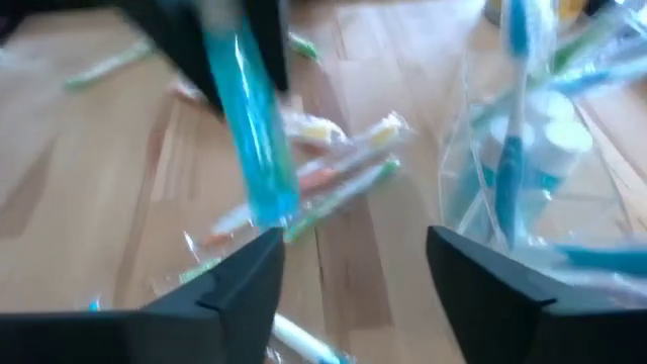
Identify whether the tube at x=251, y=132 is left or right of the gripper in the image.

Left

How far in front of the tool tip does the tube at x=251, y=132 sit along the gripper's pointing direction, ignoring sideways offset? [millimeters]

21 mm

